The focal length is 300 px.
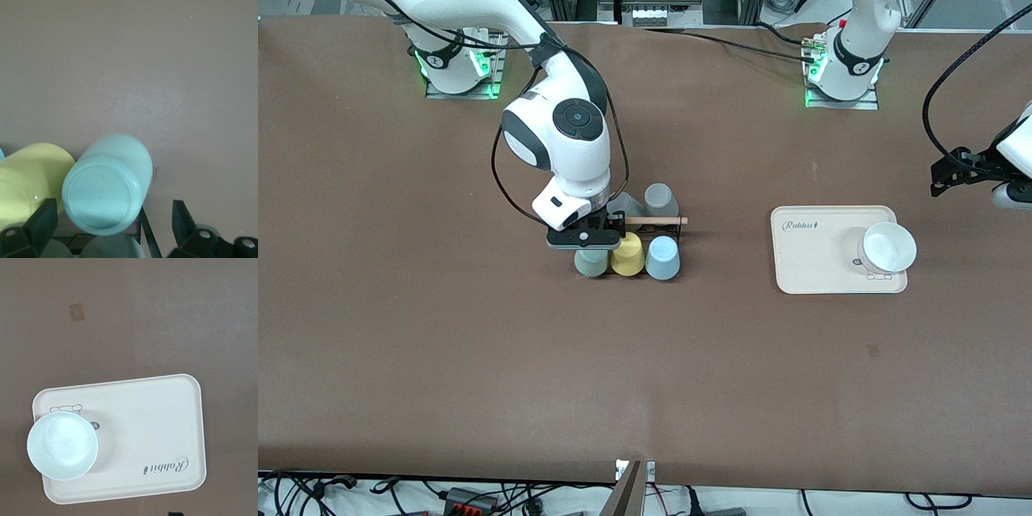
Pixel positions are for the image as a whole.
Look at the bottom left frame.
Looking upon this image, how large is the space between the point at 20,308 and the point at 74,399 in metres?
0.189

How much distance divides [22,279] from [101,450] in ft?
1.105

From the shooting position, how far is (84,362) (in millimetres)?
533

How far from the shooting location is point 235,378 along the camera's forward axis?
0.562 meters

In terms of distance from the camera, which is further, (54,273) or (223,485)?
(223,485)

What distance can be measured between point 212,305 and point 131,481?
1.153ft

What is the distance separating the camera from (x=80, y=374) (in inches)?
21.02

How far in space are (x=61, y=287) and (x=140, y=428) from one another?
288 millimetres

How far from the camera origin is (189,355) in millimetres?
552

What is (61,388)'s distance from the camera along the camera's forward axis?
20.83 inches

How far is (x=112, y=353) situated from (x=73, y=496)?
0.277m

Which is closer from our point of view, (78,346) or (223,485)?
(78,346)

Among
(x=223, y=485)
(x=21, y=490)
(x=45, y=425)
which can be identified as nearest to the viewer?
(x=45, y=425)

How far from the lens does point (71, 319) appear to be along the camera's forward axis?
1.729ft

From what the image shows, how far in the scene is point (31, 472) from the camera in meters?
0.534

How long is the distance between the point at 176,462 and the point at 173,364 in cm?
18.3

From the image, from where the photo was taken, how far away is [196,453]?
0.561 m

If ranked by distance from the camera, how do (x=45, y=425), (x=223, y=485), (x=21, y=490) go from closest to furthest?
(x=45, y=425) < (x=21, y=490) < (x=223, y=485)

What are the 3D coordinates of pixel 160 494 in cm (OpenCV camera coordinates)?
(5.9, 20.5, 55.9)

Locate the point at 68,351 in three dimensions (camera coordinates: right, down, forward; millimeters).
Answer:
(-109, -63, 529)

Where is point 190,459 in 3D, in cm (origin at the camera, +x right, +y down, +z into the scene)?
(11.4, 13.6, 56.0)

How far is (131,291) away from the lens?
535mm
